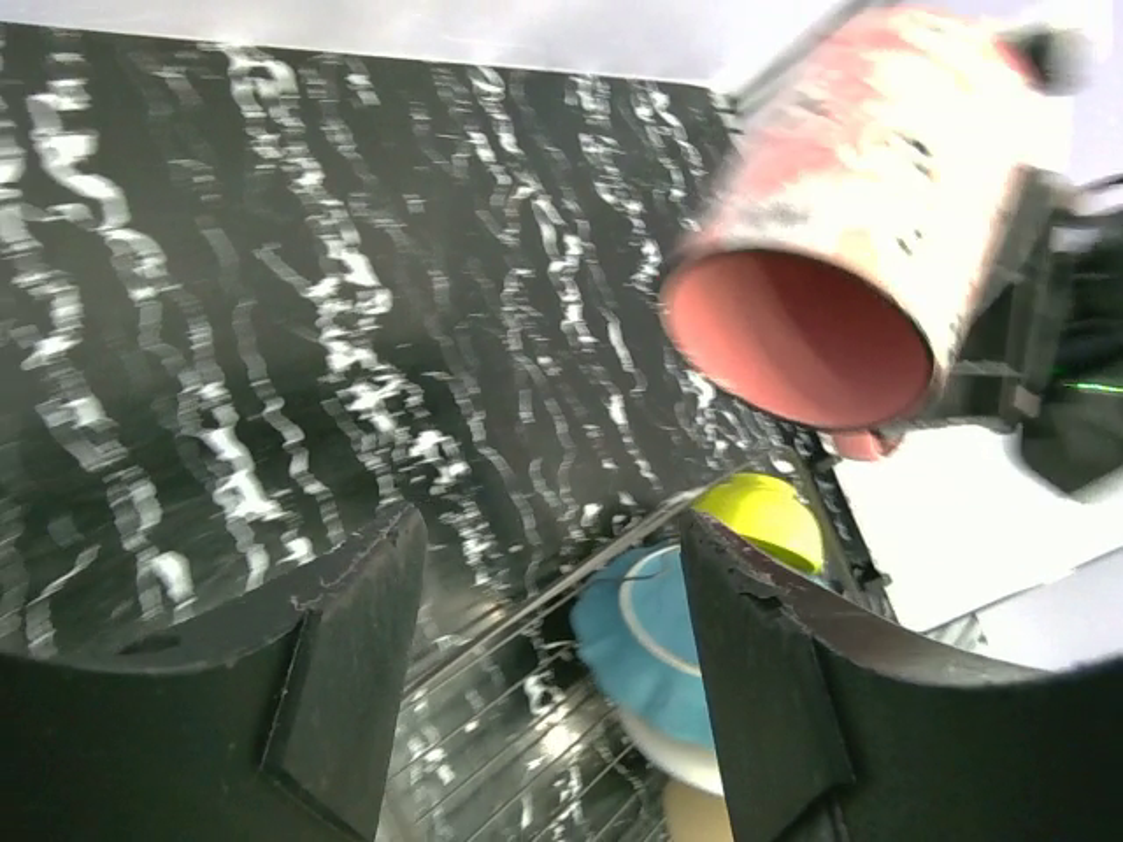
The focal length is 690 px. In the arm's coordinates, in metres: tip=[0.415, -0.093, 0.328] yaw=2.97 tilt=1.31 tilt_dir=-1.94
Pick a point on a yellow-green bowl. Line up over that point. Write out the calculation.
Yellow-green bowl: pixel (758, 507)
Spot straight below the gripper: (232, 623)
Error right in the image ≈ 0.319 m
Error up in the image ≈ 0.096 m
Image right, in the arm's axes = (cos(yaw), sin(yaw)) = (cos(2.97), sin(2.97)) = (-0.985, 0.171)
Image up, in the arm's axes = (-sin(yaw), cos(yaw)) = (-0.171, -0.985)
Move = error right * image right + error up * image up = 0.319 * (-0.985, 0.171) + 0.096 * (-0.171, -0.985) = (-0.331, -0.040) m
Goal = tip + move = (0.415, -0.093) + (-0.331, -0.040) = (0.084, -0.133) m
Distance to move = sqrt((-0.331)^2 + (-0.040)^2) = 0.333 m
Lined up before moving (within 0.02 m)? 0.333 >= 0.02, so no
